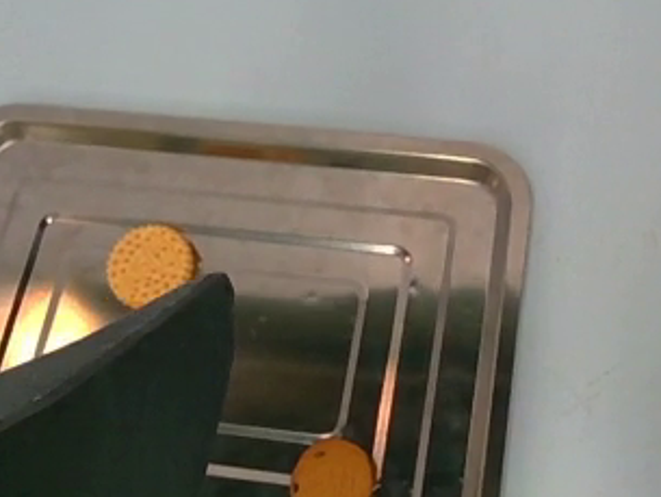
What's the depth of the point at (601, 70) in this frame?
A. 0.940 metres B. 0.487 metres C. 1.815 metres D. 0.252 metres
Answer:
B
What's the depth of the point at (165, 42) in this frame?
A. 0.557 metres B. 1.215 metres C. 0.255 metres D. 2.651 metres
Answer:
A
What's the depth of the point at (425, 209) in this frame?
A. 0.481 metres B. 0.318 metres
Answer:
A
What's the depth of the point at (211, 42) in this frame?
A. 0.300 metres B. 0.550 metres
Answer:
B
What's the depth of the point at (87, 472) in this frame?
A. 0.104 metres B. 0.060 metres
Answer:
A
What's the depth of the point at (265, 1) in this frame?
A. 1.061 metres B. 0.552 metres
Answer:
B
